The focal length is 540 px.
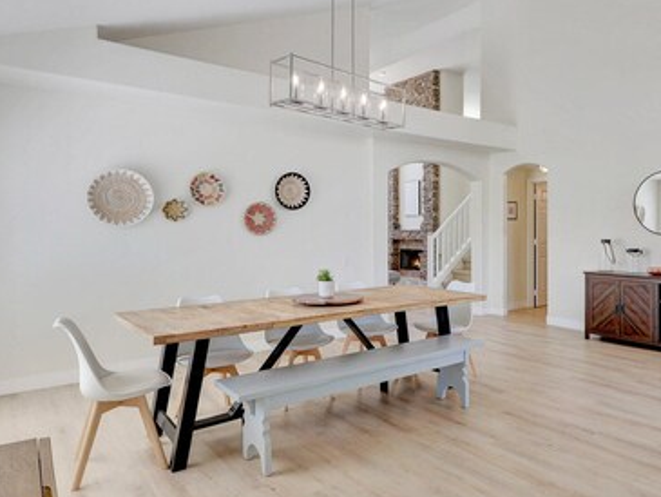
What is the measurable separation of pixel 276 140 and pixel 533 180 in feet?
14.1

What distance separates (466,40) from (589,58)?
3.14 meters

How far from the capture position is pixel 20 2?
3.51 meters

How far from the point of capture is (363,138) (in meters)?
6.41

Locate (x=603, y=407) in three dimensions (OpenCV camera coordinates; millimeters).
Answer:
(1988, 1159, 3682)

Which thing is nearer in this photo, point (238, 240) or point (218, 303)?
point (218, 303)

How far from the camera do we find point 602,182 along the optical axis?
607cm

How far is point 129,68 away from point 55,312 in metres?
2.08

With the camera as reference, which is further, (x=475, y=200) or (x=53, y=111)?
(x=475, y=200)

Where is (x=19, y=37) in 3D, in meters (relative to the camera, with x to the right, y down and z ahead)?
(-2.11, -1.48, 4.19)

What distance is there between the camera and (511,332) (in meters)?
6.37

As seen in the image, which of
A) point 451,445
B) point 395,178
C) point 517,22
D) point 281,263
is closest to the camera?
point 451,445

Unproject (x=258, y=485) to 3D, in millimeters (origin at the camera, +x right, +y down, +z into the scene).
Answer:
(-349, 1216, 2944)

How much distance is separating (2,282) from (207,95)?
2146 millimetres

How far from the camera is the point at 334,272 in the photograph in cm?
630

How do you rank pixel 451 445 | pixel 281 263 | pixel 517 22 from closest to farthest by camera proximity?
1. pixel 451 445
2. pixel 281 263
3. pixel 517 22

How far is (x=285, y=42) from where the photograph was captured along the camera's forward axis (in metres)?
5.88

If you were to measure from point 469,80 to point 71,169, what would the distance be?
7990mm

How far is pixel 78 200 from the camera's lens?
16.3ft

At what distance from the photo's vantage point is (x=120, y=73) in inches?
177

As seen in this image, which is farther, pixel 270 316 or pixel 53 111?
pixel 53 111

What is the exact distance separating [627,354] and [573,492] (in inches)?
122

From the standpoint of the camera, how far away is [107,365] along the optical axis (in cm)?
527
